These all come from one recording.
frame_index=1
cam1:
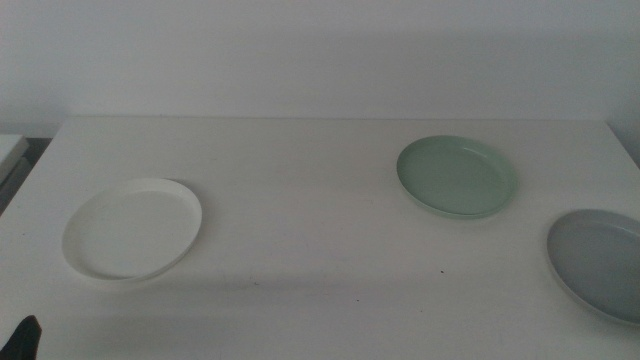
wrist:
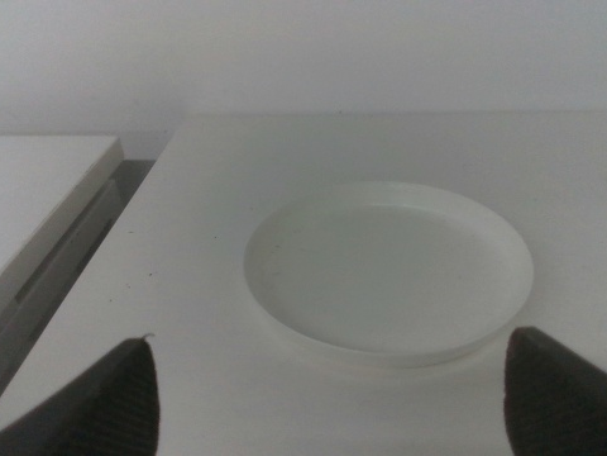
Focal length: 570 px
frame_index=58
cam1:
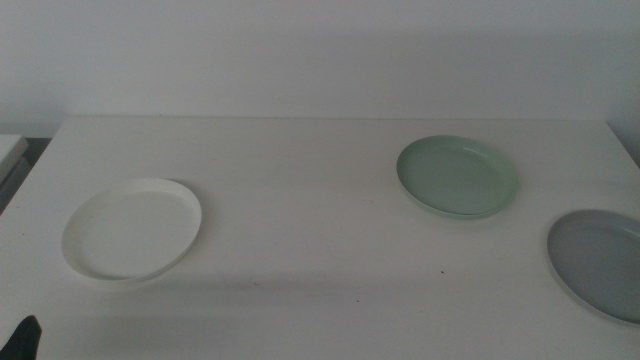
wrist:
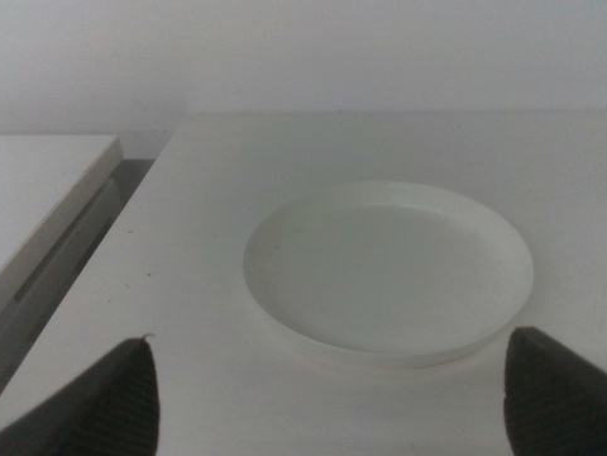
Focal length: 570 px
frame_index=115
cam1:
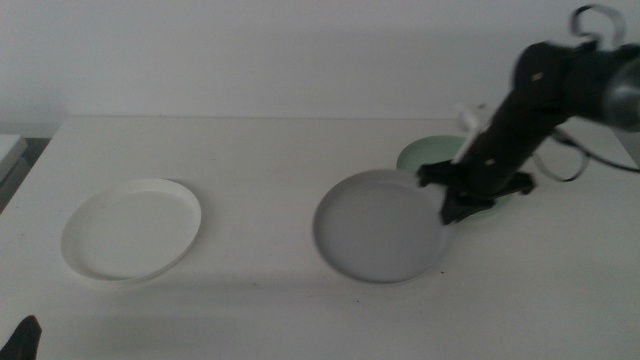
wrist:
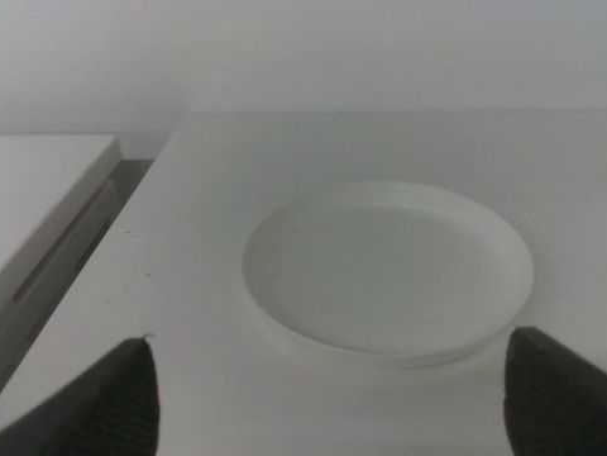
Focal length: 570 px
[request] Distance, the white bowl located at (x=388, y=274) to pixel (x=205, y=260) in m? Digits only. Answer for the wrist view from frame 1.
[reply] 0.129
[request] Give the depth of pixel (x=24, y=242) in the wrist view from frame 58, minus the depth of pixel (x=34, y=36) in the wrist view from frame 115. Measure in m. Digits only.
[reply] -0.157
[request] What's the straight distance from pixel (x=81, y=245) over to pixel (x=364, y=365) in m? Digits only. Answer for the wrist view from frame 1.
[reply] 0.290
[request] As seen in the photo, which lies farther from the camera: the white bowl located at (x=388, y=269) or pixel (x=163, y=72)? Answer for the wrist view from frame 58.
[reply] pixel (x=163, y=72)
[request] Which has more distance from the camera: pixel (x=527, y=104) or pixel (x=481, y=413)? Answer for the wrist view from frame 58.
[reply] pixel (x=527, y=104)
